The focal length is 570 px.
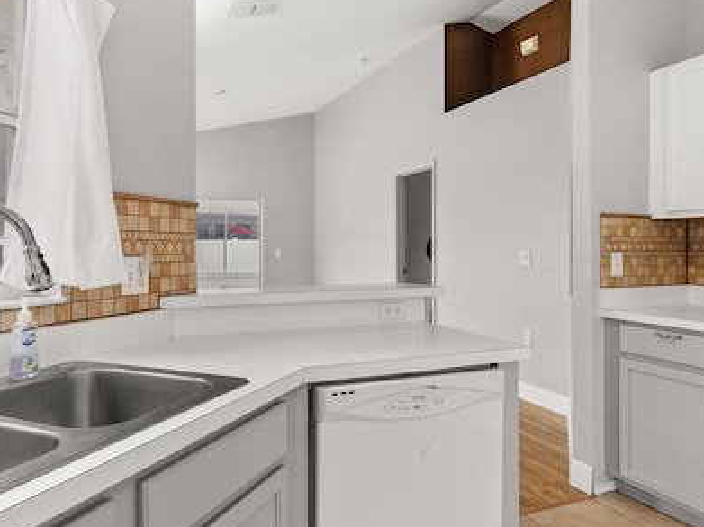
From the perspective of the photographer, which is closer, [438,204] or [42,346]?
[42,346]

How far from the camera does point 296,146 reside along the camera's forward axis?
872 cm

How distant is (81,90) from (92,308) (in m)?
0.60

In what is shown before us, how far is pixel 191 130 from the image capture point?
2.04 meters

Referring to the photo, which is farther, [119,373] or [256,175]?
[256,175]

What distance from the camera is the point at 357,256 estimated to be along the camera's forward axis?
7.45 metres

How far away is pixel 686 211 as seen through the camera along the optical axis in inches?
107

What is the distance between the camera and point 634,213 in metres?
2.86

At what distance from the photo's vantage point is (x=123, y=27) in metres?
1.80

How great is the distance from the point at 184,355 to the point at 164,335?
312mm

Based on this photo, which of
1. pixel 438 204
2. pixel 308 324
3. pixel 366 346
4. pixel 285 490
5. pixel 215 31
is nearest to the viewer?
pixel 285 490

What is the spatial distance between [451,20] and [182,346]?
4407 millimetres

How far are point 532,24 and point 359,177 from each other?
3.32m

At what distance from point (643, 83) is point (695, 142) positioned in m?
0.41

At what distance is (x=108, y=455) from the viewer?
839 mm

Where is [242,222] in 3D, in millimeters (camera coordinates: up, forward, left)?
(602, 8314, 1602)

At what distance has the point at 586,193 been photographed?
9.01 feet

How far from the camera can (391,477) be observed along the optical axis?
1.51 metres

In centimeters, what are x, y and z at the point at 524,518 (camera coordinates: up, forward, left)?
(-111, 252, -75)

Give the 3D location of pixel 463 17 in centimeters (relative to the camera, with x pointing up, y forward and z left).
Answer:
(218, 508, -98)

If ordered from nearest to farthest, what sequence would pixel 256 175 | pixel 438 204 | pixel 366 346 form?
pixel 366 346 → pixel 438 204 → pixel 256 175

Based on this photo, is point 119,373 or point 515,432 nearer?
point 119,373

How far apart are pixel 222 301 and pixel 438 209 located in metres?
3.98
